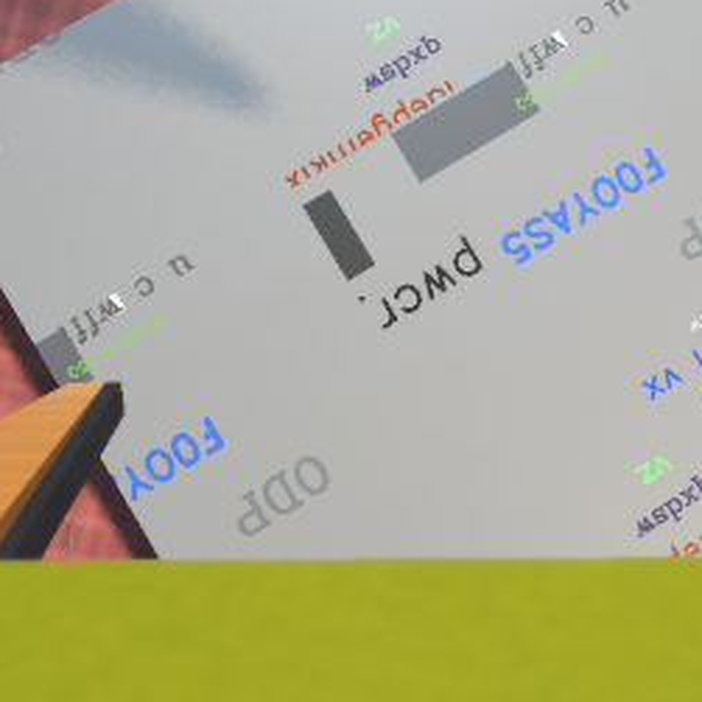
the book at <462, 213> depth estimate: 158mm
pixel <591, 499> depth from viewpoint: 161mm
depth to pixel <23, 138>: 156mm
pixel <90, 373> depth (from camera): 158mm
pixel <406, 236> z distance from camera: 158mm
